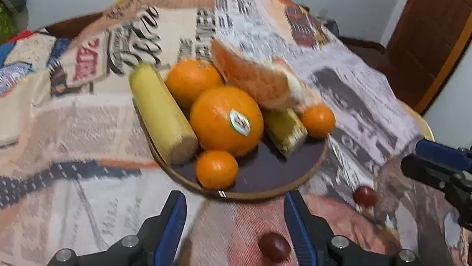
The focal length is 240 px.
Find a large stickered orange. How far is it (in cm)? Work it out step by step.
Position in the image: (226, 119)
Edge pixels: (212, 89), (243, 154)
Size in pixels = √((243 − 212)² + (154 − 89)²) = 72 px
True size ≈ 6.2 cm
Distance from the camera = focal length × true size ÷ size in pixels = 240 × 6.2 ÷ 72 = 20.7 cm
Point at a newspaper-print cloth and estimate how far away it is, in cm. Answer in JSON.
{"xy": [63, 172], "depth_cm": 16.9}
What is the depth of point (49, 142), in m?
0.193
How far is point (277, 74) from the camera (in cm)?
18.7
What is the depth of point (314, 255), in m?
0.072
